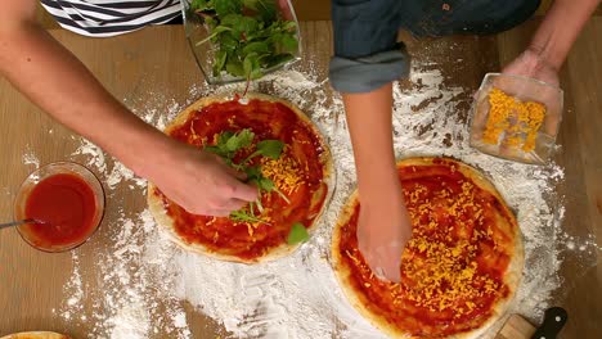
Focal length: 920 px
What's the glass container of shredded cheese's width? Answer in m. 0.1
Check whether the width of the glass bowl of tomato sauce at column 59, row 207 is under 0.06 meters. no
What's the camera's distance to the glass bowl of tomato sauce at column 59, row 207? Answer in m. 1.3
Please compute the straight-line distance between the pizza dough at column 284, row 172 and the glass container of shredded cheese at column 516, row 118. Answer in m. 0.3
